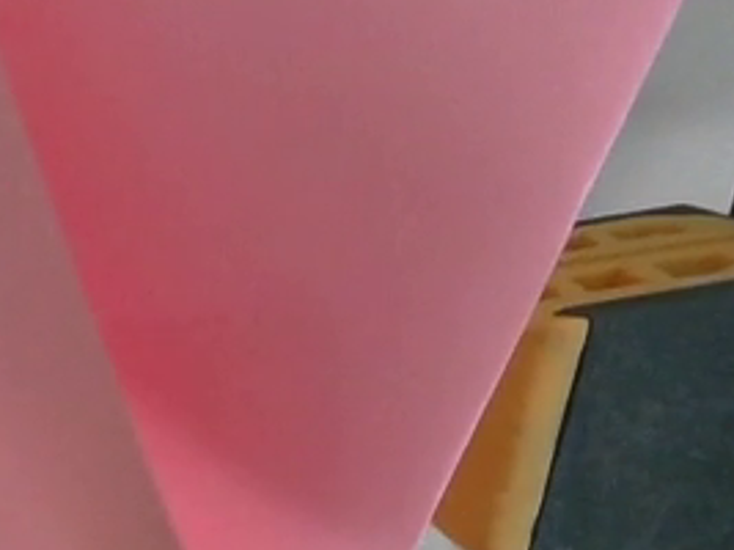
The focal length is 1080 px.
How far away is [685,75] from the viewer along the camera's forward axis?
28.8 centimetres

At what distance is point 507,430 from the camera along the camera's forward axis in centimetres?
13.6

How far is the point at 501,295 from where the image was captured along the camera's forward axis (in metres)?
0.103

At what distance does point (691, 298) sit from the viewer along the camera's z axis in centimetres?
13.7

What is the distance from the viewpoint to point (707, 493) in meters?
0.144

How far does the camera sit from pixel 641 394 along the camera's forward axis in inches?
5.42

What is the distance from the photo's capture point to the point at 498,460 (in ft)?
0.449
